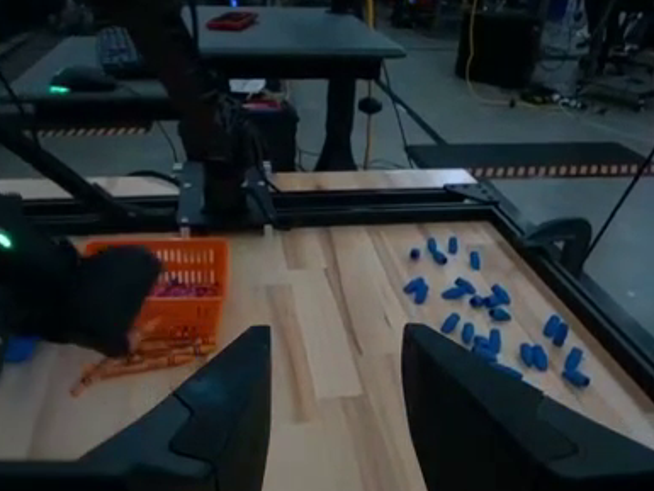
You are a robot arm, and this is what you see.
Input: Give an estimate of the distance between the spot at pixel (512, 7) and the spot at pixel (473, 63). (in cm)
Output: 59 centimeters.
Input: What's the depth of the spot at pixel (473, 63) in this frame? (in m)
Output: 4.70 meters.
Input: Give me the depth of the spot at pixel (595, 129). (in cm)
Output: 387 centimeters.
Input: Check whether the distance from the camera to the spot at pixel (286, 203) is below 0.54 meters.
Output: No.
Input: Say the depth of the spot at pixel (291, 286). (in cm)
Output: 62 centimeters.
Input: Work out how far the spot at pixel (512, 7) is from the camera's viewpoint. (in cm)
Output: 476 centimeters.
